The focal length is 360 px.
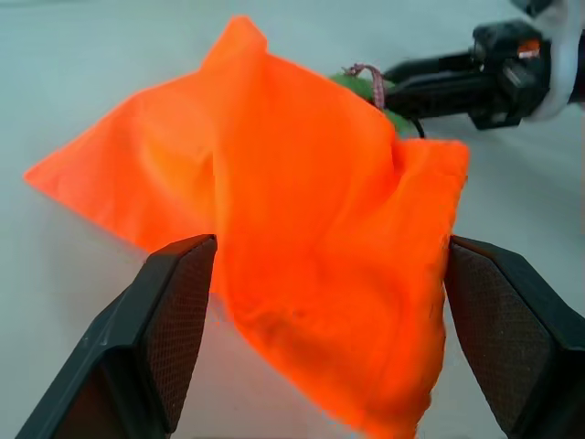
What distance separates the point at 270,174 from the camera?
4.58 inches

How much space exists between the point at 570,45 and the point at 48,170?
27.0 cm

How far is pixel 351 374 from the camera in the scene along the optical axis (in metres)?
0.087

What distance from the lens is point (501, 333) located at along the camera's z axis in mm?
72

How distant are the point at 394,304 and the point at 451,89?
0.591ft

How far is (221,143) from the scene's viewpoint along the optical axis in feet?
0.383

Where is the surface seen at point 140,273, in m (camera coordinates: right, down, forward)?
(-0.031, 0.010, 0.073)

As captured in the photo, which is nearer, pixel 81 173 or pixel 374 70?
pixel 81 173

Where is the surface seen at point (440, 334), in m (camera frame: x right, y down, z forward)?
(0.036, 0.028, 0.088)

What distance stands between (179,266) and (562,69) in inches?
9.25

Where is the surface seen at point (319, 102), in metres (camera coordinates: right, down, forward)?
(0.011, -0.046, 0.139)

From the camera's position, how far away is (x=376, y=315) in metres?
0.093

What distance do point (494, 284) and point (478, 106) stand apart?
19.2 cm

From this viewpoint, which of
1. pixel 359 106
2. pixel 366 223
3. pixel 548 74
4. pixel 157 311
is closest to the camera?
pixel 157 311

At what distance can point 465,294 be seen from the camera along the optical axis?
0.277ft

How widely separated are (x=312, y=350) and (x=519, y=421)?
0.046m

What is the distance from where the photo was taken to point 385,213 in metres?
0.107

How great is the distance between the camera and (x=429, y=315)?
8.8 centimetres

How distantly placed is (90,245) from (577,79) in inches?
10.43

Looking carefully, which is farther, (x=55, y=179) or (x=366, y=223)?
(x=55, y=179)

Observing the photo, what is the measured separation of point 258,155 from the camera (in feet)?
0.388

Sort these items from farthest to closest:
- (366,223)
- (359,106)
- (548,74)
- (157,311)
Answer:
1. (548,74)
2. (359,106)
3. (366,223)
4. (157,311)
